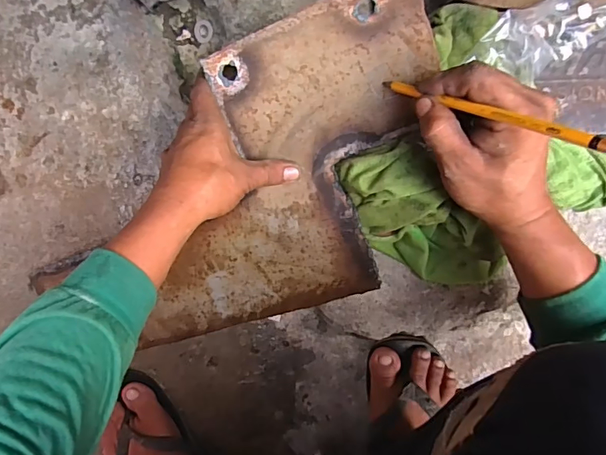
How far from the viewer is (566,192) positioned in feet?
1.461

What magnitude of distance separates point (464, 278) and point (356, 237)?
12.7 cm

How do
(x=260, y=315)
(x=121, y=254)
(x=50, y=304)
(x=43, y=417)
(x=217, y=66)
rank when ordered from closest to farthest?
(x=43, y=417), (x=50, y=304), (x=121, y=254), (x=217, y=66), (x=260, y=315)

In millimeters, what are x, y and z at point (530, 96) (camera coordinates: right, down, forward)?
(149, -88, 312)

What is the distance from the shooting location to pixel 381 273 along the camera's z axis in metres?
0.481

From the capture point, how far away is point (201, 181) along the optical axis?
34.8cm

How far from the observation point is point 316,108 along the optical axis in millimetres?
398

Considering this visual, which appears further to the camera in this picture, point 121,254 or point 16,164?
point 16,164

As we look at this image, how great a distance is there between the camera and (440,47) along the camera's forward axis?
375mm

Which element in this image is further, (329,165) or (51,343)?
(329,165)

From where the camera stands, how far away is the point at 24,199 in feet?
1.694

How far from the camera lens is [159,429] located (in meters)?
0.521

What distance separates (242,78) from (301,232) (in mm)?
156

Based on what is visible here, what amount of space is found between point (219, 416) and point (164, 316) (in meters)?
0.154

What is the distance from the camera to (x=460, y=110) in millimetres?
322

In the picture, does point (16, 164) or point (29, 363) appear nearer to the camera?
point (29, 363)

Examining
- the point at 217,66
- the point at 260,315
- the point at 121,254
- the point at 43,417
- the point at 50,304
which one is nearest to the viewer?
the point at 43,417

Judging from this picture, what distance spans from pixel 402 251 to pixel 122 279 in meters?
0.281

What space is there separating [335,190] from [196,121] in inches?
5.57

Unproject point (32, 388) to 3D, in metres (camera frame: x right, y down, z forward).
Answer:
(-0.159, 0.095, 0.247)

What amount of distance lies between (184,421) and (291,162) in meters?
0.361

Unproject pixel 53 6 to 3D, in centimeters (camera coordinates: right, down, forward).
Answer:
(-29.2, -25.9, 48.6)

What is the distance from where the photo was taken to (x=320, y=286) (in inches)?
17.87
